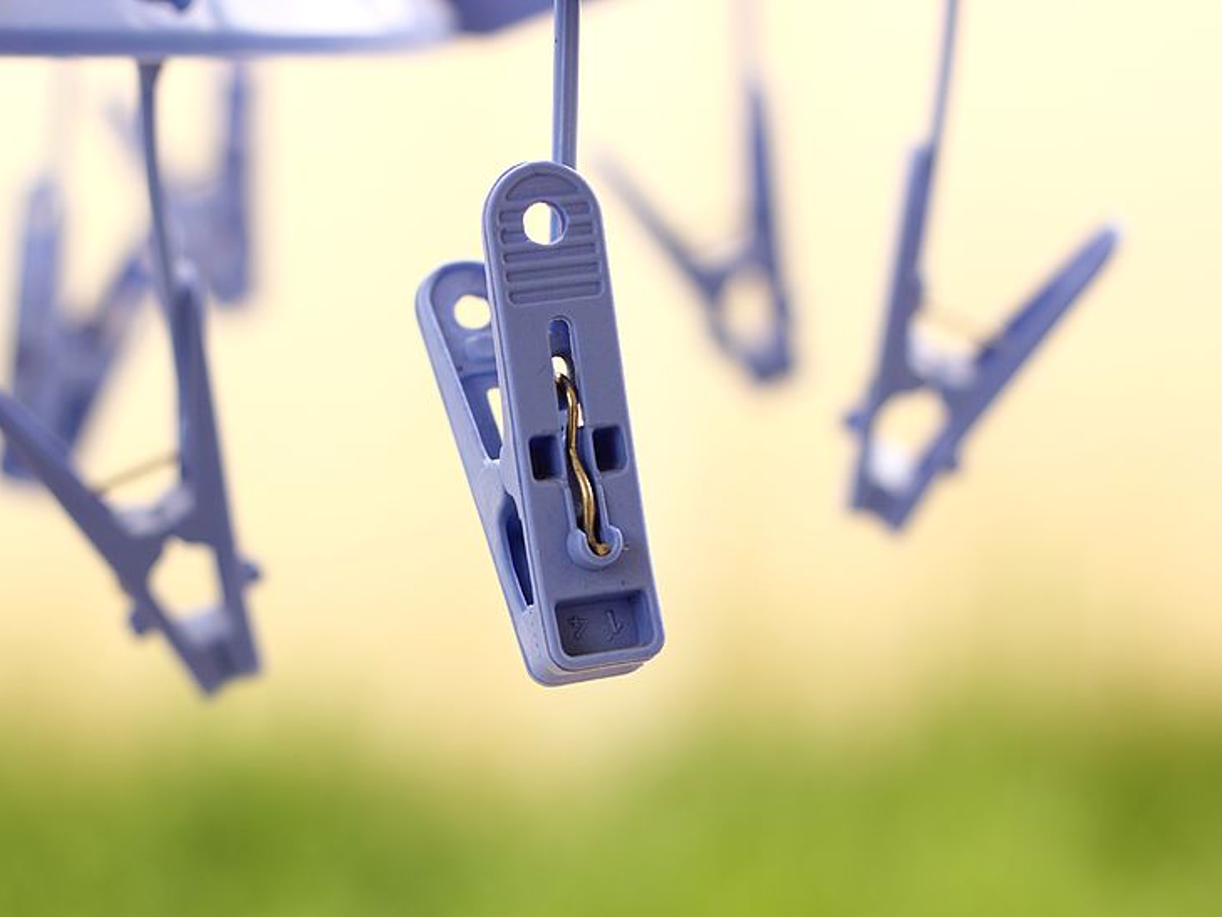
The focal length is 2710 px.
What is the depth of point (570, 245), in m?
0.326
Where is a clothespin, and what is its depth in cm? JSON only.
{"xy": [195, 465], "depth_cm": 40.9}
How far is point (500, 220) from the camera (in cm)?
32.4
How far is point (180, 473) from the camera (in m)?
0.412
